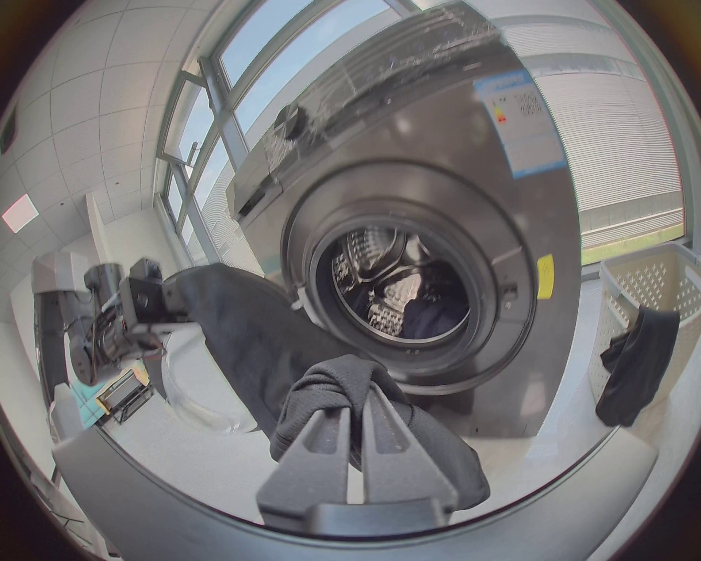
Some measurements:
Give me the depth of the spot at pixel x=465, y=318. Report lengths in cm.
It's roughly 32.2 cm from the lens.
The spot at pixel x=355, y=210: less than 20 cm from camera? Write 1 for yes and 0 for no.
0
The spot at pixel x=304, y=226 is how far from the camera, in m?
The depth is 0.326 m.
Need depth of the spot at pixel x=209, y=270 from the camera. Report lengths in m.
The depth is 0.336 m.
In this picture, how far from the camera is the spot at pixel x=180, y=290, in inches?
Somewhere near 11.8 in.
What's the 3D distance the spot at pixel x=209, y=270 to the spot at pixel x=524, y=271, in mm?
~524 mm
